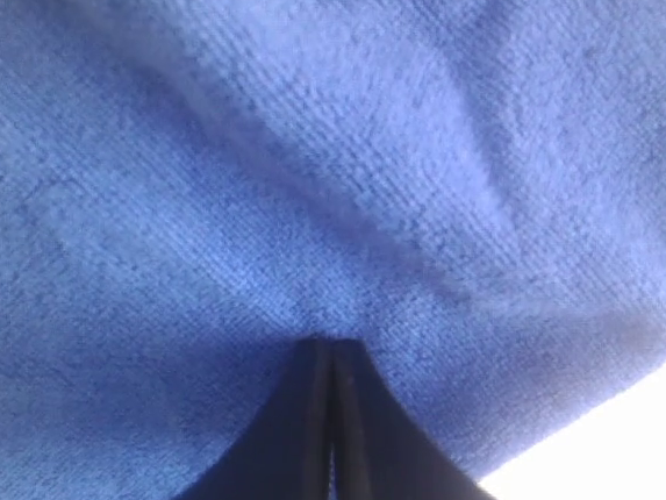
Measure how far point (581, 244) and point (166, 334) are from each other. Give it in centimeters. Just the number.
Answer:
7.7
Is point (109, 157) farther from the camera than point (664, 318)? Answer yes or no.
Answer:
no
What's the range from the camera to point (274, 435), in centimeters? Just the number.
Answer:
8.2
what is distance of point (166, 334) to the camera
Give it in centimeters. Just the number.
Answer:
10.3
